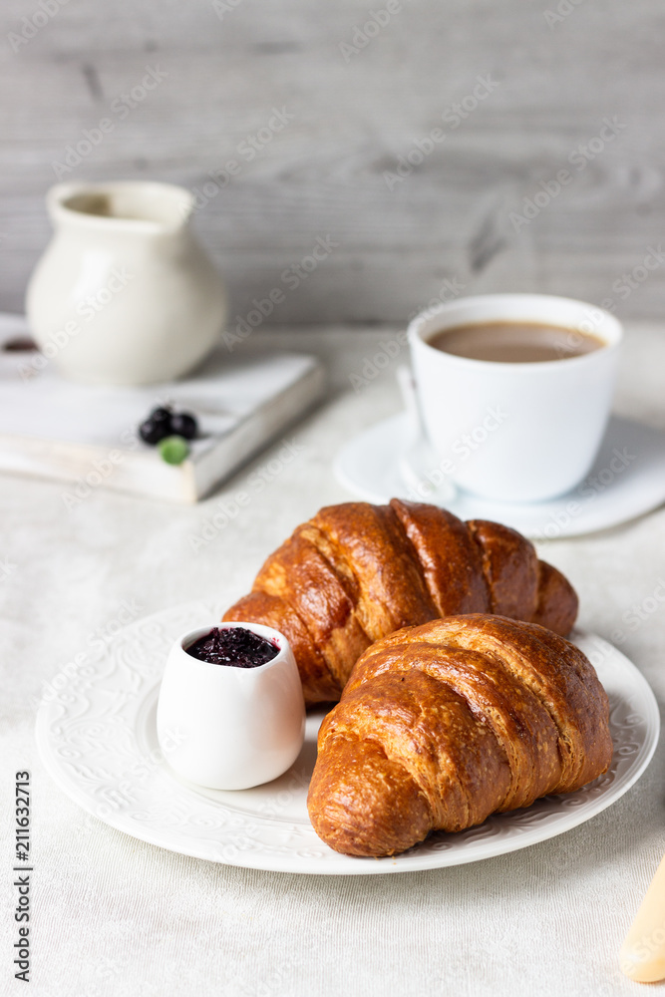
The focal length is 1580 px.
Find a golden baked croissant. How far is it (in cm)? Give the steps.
Location: (394, 582)
Opposite edges: (226, 612), (552, 567)
Span in pixels = √((552 - 226)² + (612 - 567)²) = 329 px
Real span ≈ 12.1 cm
Distance = focal length × real span / span in pixels = 1580 × 12.1 / 329 = 58.1 cm
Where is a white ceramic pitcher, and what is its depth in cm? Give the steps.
Location: (124, 285)
Opposite edges: (106, 183), (144, 383)
Span in pixels = √((144 - 106)² + (383 - 183)²) = 204 px
Real span ≈ 10.5 cm
Distance = focal length × real span / span in pixels = 1580 × 10.5 / 204 = 81.3 cm
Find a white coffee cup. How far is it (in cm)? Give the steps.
Location: (514, 400)
Opposite edges: (423, 470), (616, 320)
Span in pixels = √((616 - 423)² + (470 - 320)²) = 244 px
Real span ≈ 10.9 cm
Distance = focal length × real span / span in pixels = 1580 × 10.9 / 244 = 70.6 cm
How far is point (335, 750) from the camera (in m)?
0.518
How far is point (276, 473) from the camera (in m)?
0.776
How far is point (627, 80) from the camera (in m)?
0.889
